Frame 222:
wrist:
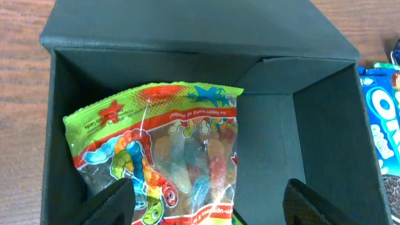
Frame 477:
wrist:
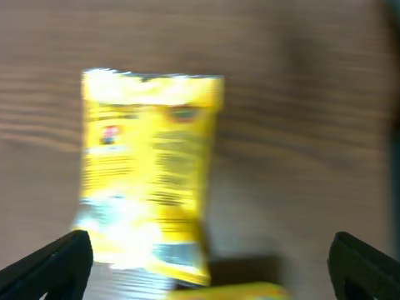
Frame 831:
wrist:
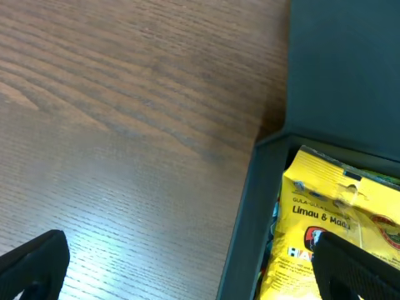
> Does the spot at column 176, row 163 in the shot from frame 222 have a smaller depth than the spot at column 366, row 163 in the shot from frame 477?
yes
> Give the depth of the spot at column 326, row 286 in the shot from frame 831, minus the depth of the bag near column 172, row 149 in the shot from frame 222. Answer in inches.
-3 inches
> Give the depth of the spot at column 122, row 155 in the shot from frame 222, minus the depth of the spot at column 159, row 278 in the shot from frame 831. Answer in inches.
-3 inches
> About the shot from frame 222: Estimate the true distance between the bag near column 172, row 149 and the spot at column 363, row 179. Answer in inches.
roughly 5 inches
